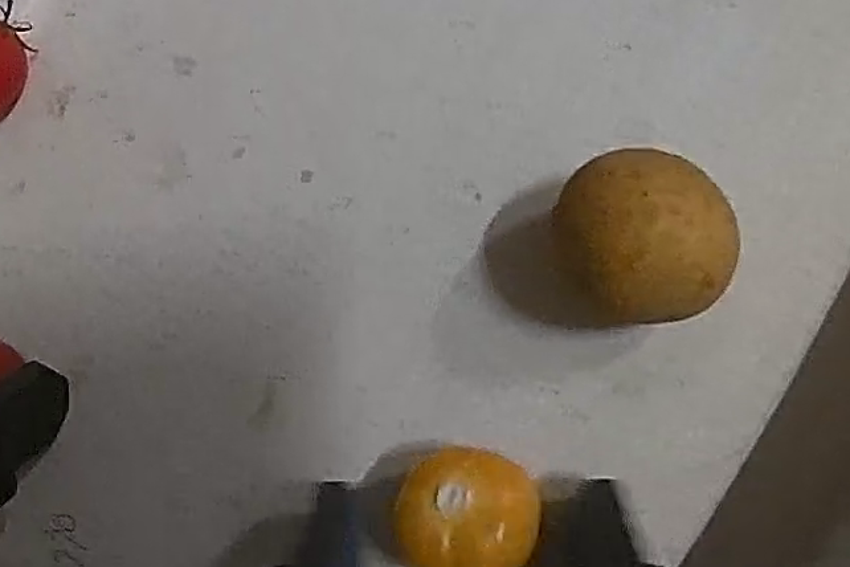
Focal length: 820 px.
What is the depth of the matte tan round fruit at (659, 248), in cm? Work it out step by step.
Actual size ≈ 2.6 cm
Edge pixels: (589, 161), (707, 308)
Size in the image = √((707 − 589)² + (308 − 161)²) = 189 px
Distance from the camera = focal length × actual size / size in the image = 820 × 2.6 / 189 = 11.3 cm
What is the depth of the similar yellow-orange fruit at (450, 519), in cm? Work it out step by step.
Actual size ≈ 2.1 cm
Edge pixels: (393, 519), (539, 519)
Size in the image = 539 − 393 = 146 px
Distance from the camera = focal length × actual size / size in the image = 820 × 2.1 / 146 = 11.8 cm
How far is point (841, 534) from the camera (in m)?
0.11
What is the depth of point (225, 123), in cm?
14.9
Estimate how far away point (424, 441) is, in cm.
13.5
